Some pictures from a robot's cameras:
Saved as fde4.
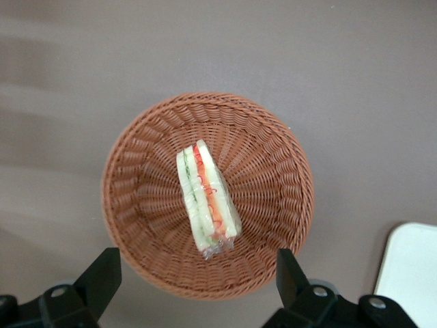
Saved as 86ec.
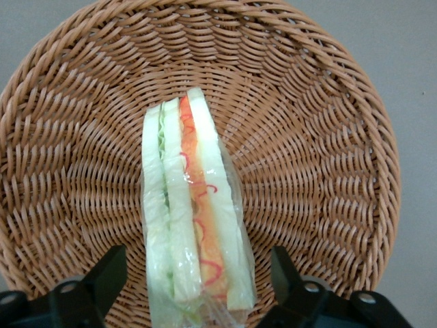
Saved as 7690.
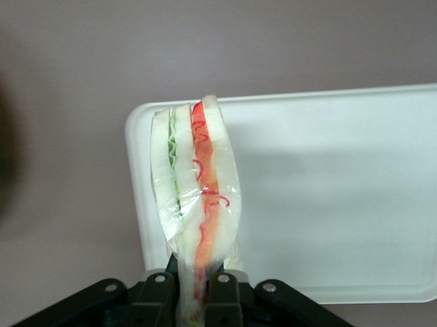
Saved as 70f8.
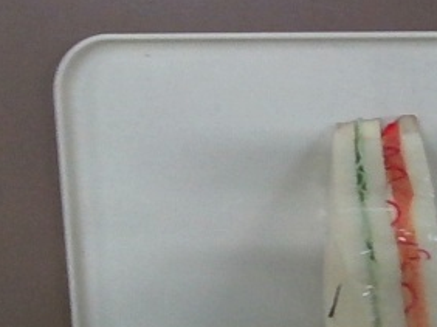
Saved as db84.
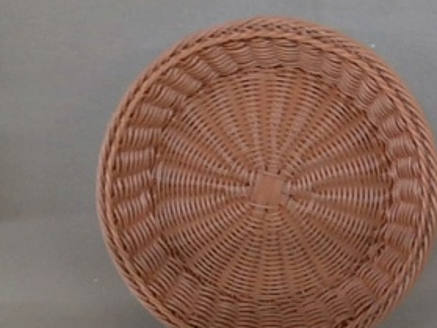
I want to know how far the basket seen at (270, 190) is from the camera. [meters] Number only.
0.554
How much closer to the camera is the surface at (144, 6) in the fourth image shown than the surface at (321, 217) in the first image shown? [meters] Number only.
0.073
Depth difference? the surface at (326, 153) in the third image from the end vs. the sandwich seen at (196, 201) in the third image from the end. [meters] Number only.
0.170
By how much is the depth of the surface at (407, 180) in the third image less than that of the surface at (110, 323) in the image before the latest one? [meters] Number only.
0.067
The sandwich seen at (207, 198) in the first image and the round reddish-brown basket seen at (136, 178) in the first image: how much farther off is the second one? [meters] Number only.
0.085
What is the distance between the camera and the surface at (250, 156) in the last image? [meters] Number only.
0.554
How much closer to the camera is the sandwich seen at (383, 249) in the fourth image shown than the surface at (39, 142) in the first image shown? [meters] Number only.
0.125
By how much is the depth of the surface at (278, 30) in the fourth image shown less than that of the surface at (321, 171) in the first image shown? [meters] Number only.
0.071
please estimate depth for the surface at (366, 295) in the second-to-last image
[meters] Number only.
0.287
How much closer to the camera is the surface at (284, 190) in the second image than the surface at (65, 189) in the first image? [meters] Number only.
0.200
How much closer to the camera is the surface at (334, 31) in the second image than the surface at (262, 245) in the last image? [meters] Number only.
0.335
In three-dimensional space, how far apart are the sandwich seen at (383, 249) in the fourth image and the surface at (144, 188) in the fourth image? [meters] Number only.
0.148
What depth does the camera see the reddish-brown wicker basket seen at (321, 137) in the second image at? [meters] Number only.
0.214
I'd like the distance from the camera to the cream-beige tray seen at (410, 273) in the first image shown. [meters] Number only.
0.421
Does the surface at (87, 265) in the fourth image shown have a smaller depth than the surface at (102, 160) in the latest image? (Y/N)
Y.
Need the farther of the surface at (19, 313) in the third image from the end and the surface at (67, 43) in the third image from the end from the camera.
surface at (19, 313) in the third image from the end
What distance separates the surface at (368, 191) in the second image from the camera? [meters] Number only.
0.191
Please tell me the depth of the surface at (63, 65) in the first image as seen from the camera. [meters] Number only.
0.398
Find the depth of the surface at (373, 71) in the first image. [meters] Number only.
0.386
